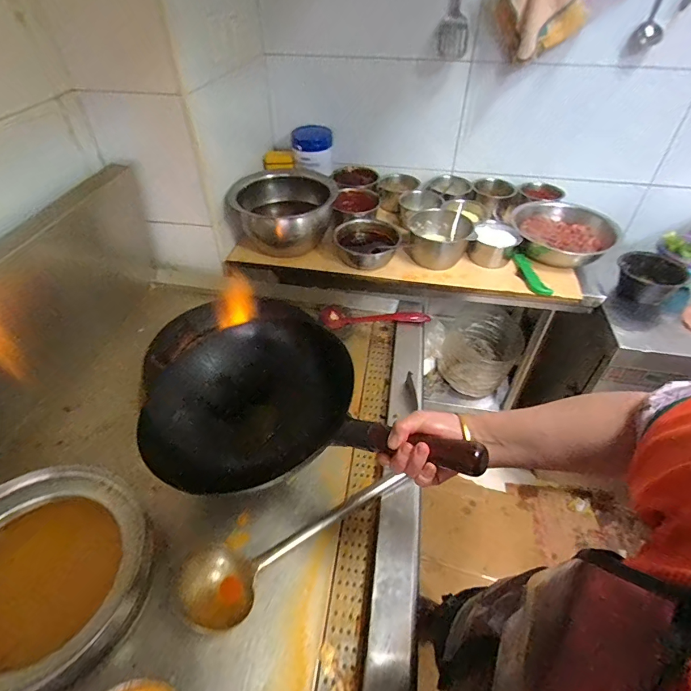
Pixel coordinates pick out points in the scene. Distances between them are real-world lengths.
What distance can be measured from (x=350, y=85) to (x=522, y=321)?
40.18 inches

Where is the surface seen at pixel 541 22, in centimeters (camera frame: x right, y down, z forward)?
(51.3, -84.5, 107.9)

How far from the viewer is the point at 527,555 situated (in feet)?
4.58

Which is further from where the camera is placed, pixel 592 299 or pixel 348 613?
pixel 592 299

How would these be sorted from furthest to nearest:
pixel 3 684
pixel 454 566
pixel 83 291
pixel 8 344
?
pixel 454 566
pixel 83 291
pixel 8 344
pixel 3 684

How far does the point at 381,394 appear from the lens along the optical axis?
0.93 m

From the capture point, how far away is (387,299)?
114.4 centimetres

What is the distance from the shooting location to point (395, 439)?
0.47 meters

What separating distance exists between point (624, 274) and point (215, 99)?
4.071 ft

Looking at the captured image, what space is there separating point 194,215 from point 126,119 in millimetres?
244

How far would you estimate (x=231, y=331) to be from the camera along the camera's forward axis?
2.453 ft

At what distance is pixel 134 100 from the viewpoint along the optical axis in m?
0.89

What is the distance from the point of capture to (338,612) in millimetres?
621

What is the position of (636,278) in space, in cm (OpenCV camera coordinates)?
(76.7, -17.7, 108.8)

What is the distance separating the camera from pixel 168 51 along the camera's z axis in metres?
0.82

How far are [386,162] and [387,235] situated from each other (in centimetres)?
67.1

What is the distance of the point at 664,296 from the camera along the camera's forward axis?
1.07 metres

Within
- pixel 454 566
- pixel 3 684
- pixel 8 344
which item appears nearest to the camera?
pixel 3 684

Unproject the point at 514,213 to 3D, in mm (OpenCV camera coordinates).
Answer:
(519, -407, 1267)

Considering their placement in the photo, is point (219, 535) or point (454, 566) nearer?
point (219, 535)

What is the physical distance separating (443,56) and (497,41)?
5.82 inches

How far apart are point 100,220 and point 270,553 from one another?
0.92 metres
